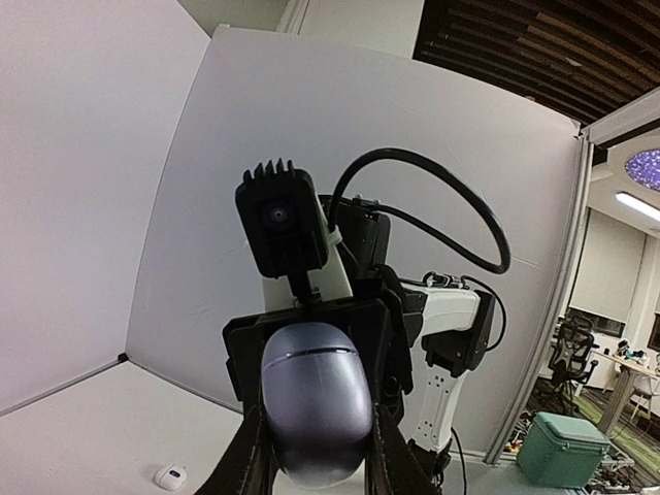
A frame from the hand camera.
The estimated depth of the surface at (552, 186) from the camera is 74.9 centimeters.
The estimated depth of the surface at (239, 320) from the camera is 19.6 centimeters.
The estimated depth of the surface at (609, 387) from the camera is 356.4 centimeters.
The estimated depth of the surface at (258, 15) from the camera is 114.8 centimeters.
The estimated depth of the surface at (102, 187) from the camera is 63.8 centimeters.
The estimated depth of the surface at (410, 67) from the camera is 78.4 centimeters.
